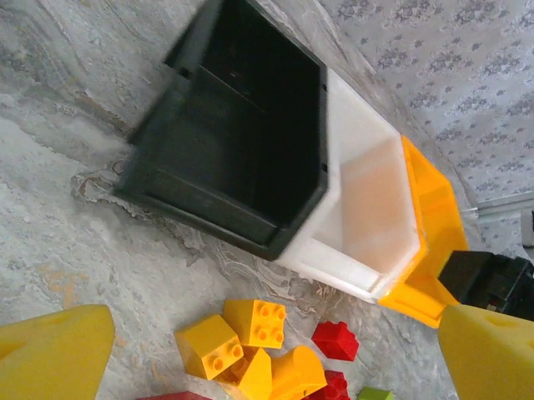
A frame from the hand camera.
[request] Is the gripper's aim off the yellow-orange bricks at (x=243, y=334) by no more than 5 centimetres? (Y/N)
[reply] N
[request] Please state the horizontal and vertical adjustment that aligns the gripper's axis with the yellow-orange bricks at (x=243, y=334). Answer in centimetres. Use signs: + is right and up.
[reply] [-2, -12]
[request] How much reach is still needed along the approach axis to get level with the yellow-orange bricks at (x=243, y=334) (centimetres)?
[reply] 10
